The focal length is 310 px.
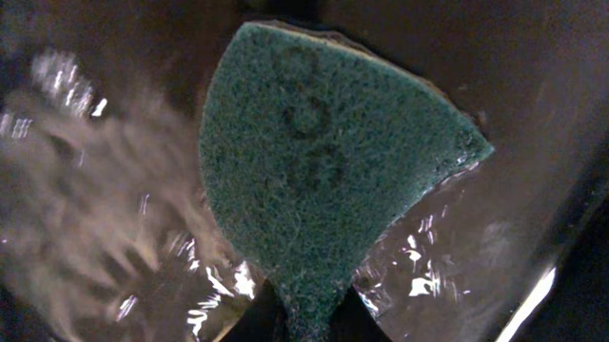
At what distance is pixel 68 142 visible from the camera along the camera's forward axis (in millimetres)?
80

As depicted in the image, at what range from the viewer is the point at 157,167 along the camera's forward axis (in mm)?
84

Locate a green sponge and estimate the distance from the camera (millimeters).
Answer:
(324, 151), 65 millimeters

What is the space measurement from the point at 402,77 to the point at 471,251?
69mm

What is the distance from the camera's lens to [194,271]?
0.329ft

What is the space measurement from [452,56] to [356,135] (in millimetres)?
36

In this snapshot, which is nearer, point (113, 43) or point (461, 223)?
point (113, 43)

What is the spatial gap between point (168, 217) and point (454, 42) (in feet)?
0.298

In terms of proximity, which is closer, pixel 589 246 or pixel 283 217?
pixel 283 217

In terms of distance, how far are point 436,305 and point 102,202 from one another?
116mm

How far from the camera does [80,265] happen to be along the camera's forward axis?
96 millimetres

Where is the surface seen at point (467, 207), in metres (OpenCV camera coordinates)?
(0.050, 0.011, 0.096)

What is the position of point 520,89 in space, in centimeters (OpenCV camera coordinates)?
(5.7, -2.2, 8.1)

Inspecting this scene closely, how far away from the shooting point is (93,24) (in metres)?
0.069

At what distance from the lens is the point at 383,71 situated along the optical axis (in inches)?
2.56

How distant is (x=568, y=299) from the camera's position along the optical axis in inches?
4.10

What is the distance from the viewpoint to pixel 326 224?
67mm
